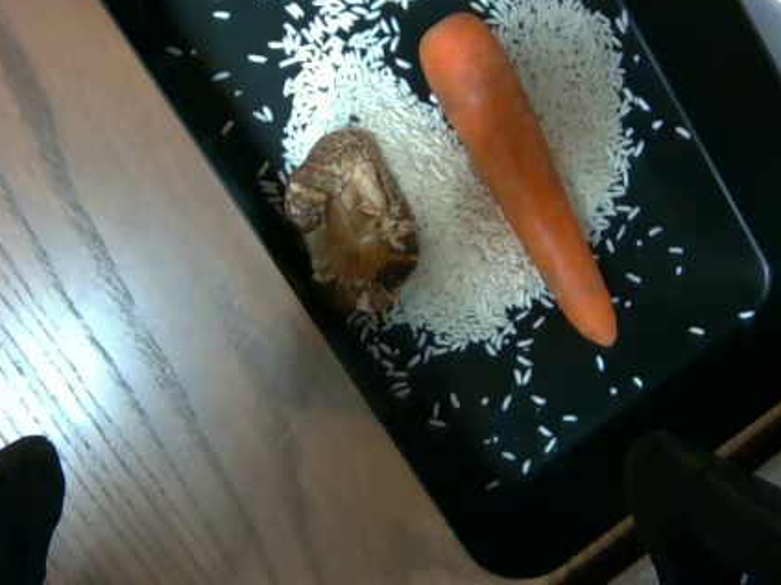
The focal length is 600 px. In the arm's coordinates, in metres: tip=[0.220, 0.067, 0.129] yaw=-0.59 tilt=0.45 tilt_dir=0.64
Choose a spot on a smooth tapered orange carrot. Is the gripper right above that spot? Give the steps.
Smooth tapered orange carrot: pixel (471, 74)
Going straight down, the gripper lands at: (287, 326)
Error right in the picture: about 0.062 m
Error up in the picture: about 0.092 m
Picture right, in the arm's axes = (cos(yaw), sin(yaw)) = (cos(-0.59), sin(-0.59)) = (0.831, -0.556)
Picture up, in the arm's axes = (-sin(yaw), cos(yaw)) = (0.556, 0.831)
Move = error right * picture right + error up * picture up = 0.062 * (0.831, -0.556) + 0.092 * (0.556, 0.831) = (0.103, 0.042) m
New position = tip + move = (0.220, 0.067) + (0.103, 0.042) = (0.323, 0.109) m
Length of the move = sqrt(0.103^2 + 0.042^2) = 0.111 m
Lined up (within 0.02 m)? 0.111 >= 0.02, so no
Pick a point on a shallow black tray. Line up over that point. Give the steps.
Shallow black tray: pixel (737, 191)
Going straight down, the gripper lands at: (287, 326)
Error right in the picture: about 0.188 m
Error up in the picture: about 0.056 m
Picture right, in the arm's axes = (cos(yaw), sin(yaw)) = (cos(-0.59), sin(-0.59)) = (0.831, -0.556)
Picture up, in the arm's axes = (-sin(yaw), cos(yaw)) = (0.556, 0.831)
Move = error right * picture right + error up * picture up = 0.188 * (0.831, -0.556) + 0.056 * (0.556, 0.831) = (0.187, -0.058) m
New position = tip + move = (0.220, 0.067) + (0.187, -0.058) = (0.407, 0.009) m
Length of the move = sqrt(0.187^2 + (-0.058)^2) = 0.196 m
Lined up before the move (within 0.02 m)? 0.196 >= 0.02, so no
